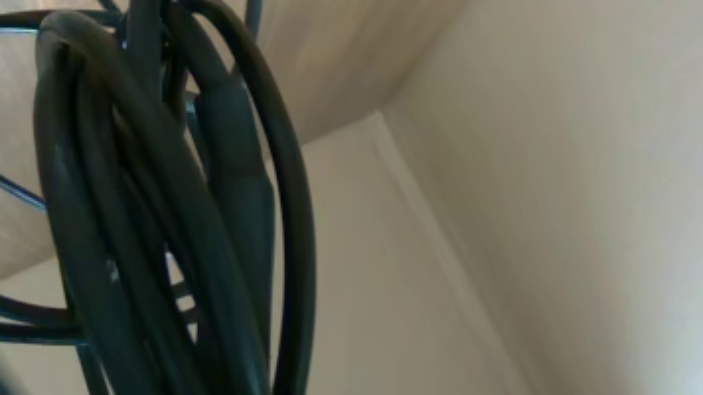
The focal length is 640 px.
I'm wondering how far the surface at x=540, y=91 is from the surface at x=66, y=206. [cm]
59.9 centimetres
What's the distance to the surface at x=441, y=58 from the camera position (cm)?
74.5 centimetres
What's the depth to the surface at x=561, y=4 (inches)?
21.9 inches
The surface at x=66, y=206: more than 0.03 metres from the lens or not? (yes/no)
Yes
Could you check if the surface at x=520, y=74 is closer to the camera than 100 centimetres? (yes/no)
Yes
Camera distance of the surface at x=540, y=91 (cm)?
62.7 centimetres
